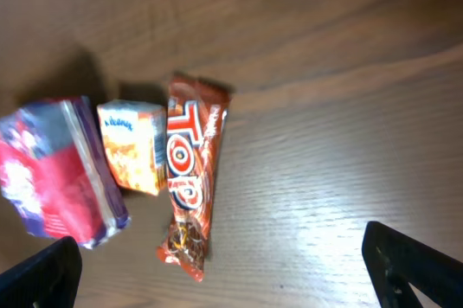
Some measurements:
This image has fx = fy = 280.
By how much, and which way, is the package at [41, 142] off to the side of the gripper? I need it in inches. 5.1in left.
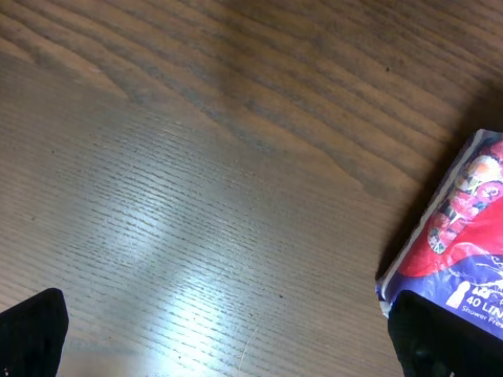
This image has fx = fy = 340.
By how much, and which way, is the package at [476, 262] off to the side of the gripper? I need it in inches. 5.1in right.
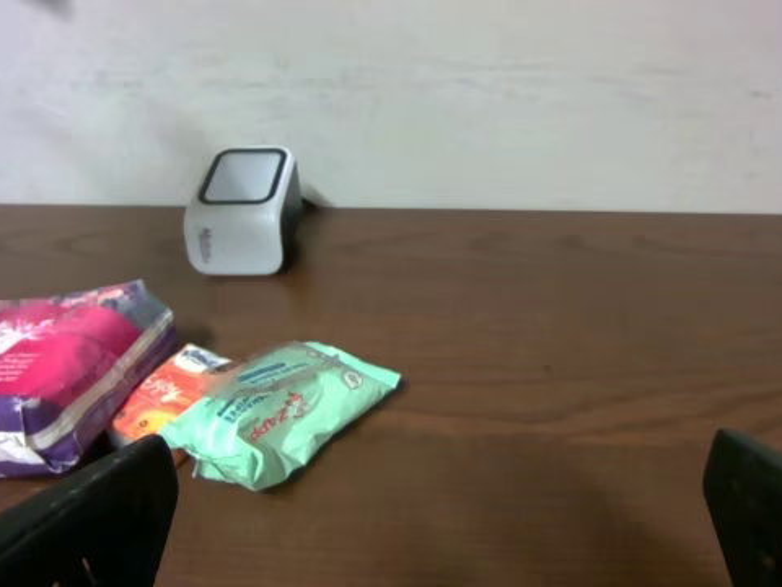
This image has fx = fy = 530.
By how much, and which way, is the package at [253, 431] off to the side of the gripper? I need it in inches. 3.8in left.
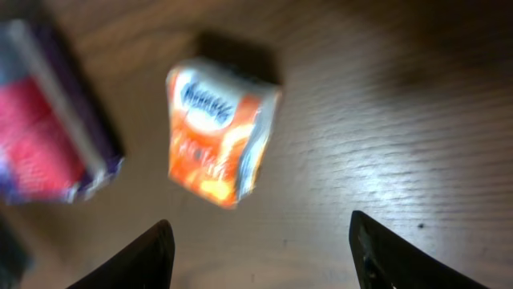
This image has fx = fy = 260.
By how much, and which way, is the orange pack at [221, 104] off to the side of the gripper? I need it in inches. 0.6in left.
